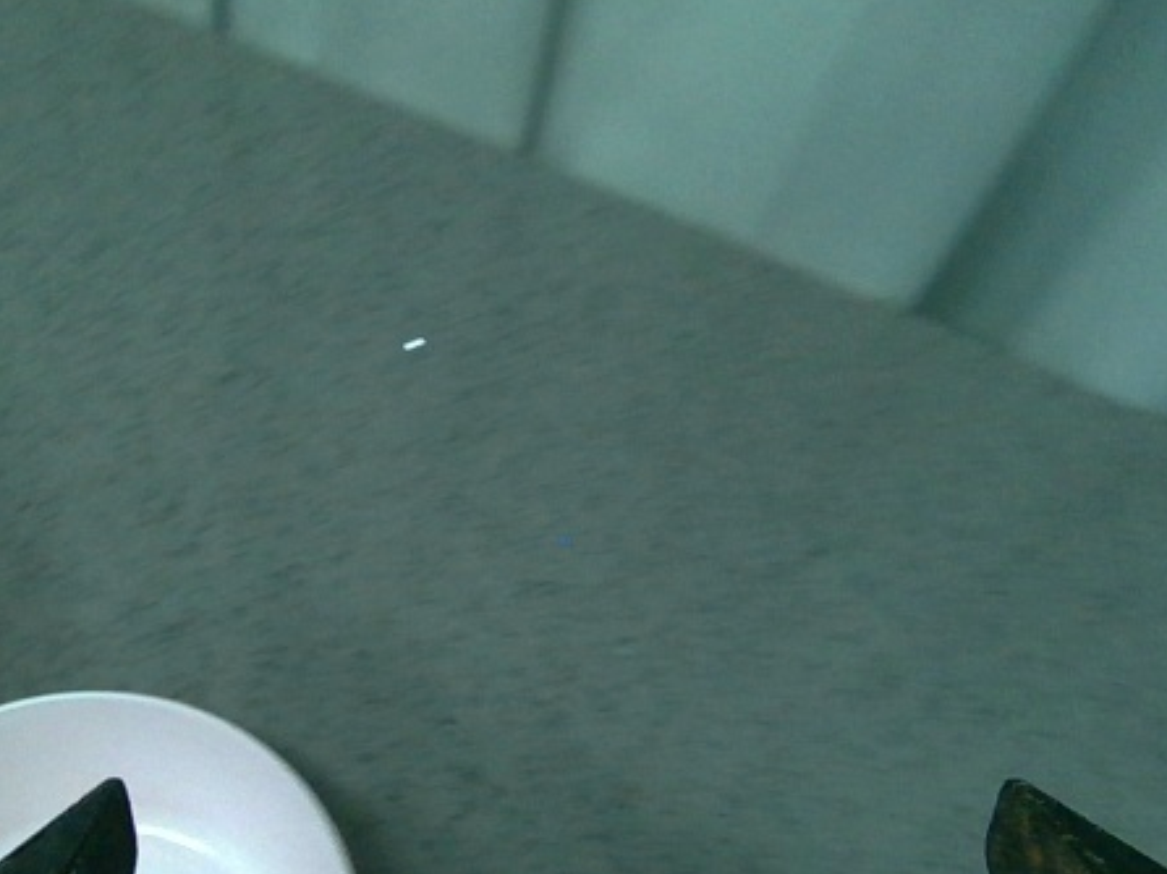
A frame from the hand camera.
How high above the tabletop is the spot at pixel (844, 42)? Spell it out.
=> nine centimetres
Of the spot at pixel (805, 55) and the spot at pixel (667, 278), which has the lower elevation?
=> the spot at pixel (667, 278)
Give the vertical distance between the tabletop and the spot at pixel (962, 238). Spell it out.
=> two centimetres
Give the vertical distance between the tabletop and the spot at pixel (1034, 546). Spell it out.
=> zero centimetres
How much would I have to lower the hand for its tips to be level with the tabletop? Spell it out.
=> eighteen centimetres
